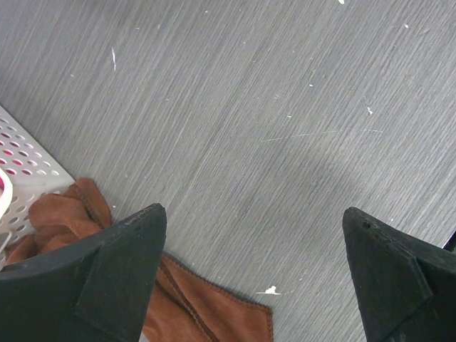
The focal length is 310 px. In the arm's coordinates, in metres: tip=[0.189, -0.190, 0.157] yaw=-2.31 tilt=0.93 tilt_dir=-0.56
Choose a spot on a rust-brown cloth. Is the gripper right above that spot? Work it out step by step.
Rust-brown cloth: at (197, 313)
Where the gripper would land: (291, 197)
Offset right in the image ≈ -0.089 m
Offset up in the image ≈ -0.111 m
Image right, in the arm's axes = (cos(yaw), sin(yaw)) = (cos(-2.31), sin(-2.31)) = (-0.674, -0.739)
Image up, in the arm's axes = (-sin(yaw), cos(yaw)) = (0.739, -0.674)
Move = offset right × image right + offset up × image up = -0.089 × (-0.674, -0.739) + (-0.111) × (0.739, -0.674) = (-0.022, 0.141) m
Target = tip + move = (0.189, -0.190) + (-0.022, 0.141) = (0.167, -0.049) m
Distance to move = √((-0.022)² + 0.141²) = 0.143 m
Lined up (within 0.02 m)? 0.143 ≥ 0.02, so no
